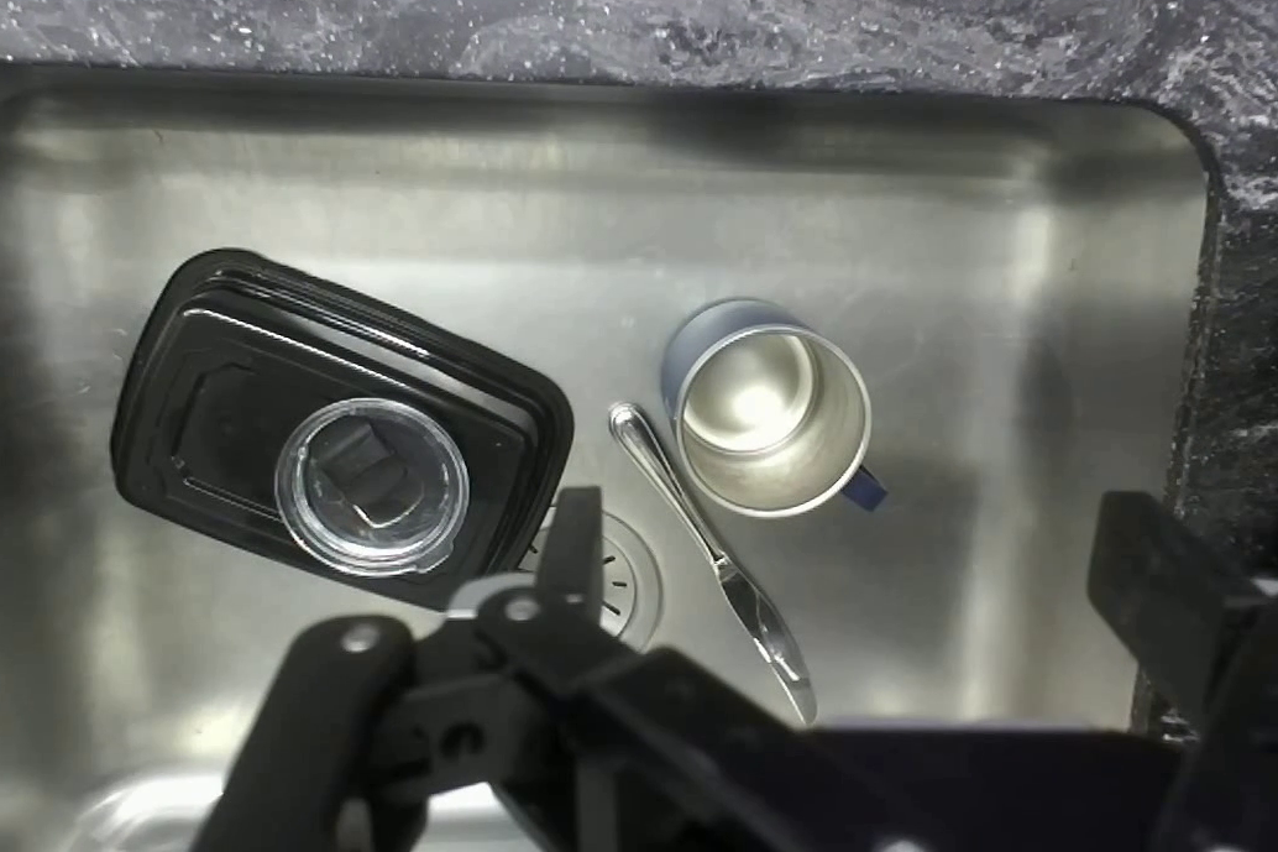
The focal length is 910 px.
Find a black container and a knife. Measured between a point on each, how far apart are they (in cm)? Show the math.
Black container: pixel (205, 421), depth ≈ 42.9 cm
Knife: pixel (718, 563), depth ≈ 51.5 cm
Difference across the image ≈ 25.9 cm
Depth difference = 51.5 - 42.9 = 8.6 cm
Distance = sqrt(difference across the image^2 + depth difference^2) = sqrt(25.9^2 + 8.6^2) = 27.3 cm
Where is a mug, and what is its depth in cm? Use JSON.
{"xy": [766, 409], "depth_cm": 49.5}
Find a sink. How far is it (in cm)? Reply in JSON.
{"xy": [958, 334], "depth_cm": 50.4}
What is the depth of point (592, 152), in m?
0.464
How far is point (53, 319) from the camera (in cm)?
44.4
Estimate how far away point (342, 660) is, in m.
0.102
